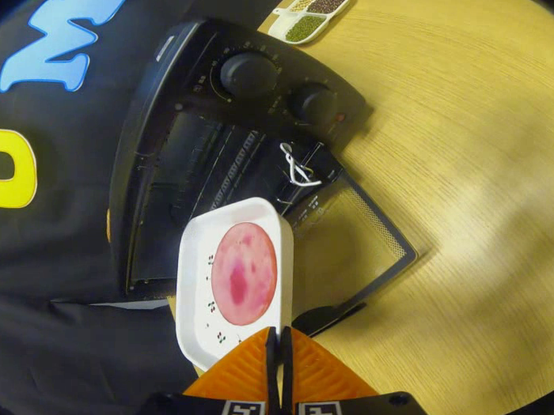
[request] Is it the surface at (115, 155) or the surface at (235, 329) that's farther from the camera?
[reply] the surface at (115, 155)
[request] Find a white tray and give the pixel.
[reply] (196, 284)
[request] Give me the direct distance from the toaster oven at (217, 133) to the surface at (107, 101). Answer in mm.
[reply] 370 millimeters
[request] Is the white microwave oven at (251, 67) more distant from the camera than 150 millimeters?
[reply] no white microwave oven in this image
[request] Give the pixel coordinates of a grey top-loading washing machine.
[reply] grey top-loading washing machine not visible
[request] Which is the far one, the surface at (391, 178) or the surface at (430, 222)?
[reply] the surface at (391, 178)
